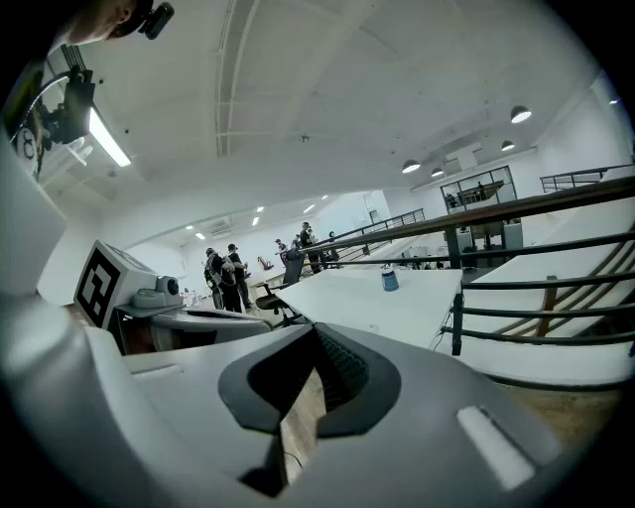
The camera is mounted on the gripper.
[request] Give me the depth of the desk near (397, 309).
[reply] approximately 0.538 m
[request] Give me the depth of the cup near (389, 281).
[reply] approximately 0.679 m
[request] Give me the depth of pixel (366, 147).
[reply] approximately 3.488 m
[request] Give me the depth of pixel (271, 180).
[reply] approximately 2.950 m
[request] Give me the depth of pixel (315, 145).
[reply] approximately 3.022 m
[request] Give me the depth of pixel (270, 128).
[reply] approximately 2.181 m
